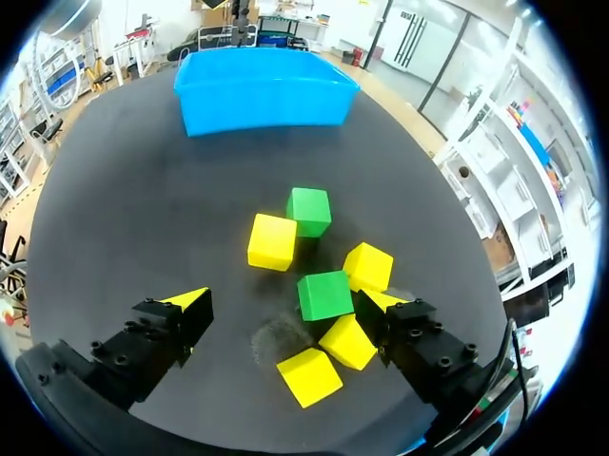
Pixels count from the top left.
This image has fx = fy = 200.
Say the depth of the spot at pixel (386, 138). 27.2 centimeters
How far do you reckon the spot at pixel (294, 134) is from the spot at pixel (360, 177)? 9.5 centimeters
From the camera, how far is the spot at pixel (294, 134)? 23.2 centimeters
distance from camera to the spot at pixel (224, 338)? 11.8 centimeters
How far is the spot at pixel (360, 177) from where the picture was taken? 21.5 centimeters
What is the distance between the camera and the spot at pixel (397, 81)? 236.0 centimeters
In this picture, how far from the camera is the spot at pixel (213, 142)? 20.5 centimeters
How far into the scene is the spot at pixel (299, 103), counting from the camera? 21.4 centimeters
